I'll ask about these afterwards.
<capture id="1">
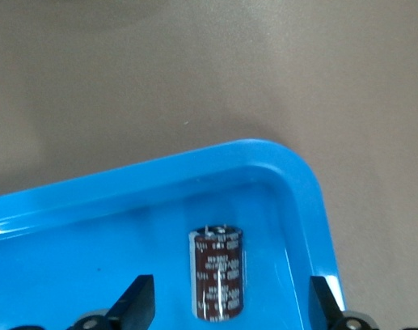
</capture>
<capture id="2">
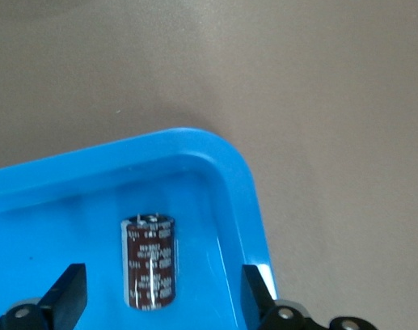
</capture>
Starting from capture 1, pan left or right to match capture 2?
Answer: right
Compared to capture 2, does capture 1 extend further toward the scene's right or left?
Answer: left
